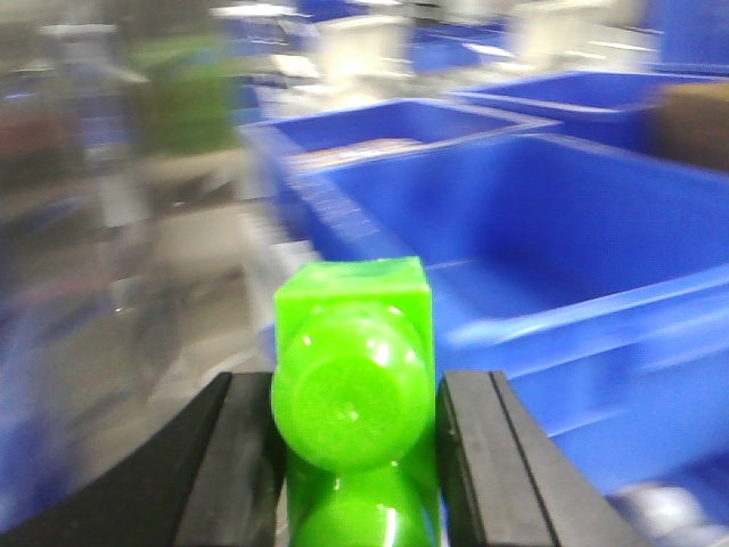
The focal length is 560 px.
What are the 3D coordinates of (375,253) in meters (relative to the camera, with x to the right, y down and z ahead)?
(0.018, 0.003, 0.400)

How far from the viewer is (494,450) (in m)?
0.083

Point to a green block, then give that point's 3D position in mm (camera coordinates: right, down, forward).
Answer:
[354,365], at (1, 18, 89)

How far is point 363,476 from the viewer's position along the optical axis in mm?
97

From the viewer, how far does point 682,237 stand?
50.4 cm

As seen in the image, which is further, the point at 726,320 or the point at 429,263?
the point at 429,263

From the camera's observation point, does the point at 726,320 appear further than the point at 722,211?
No

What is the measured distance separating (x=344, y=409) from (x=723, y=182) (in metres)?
0.491

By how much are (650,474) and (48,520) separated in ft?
1.322

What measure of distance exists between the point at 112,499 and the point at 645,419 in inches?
13.93

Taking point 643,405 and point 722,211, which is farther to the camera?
point 722,211

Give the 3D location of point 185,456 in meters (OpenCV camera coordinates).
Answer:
(-0.023, 0.029, 0.081)

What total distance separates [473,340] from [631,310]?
0.089 meters

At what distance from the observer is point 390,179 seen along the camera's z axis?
67.3cm

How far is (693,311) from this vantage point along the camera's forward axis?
314 mm

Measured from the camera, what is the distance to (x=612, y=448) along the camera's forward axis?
0.346 meters

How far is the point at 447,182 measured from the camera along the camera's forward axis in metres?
0.702

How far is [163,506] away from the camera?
0.070m
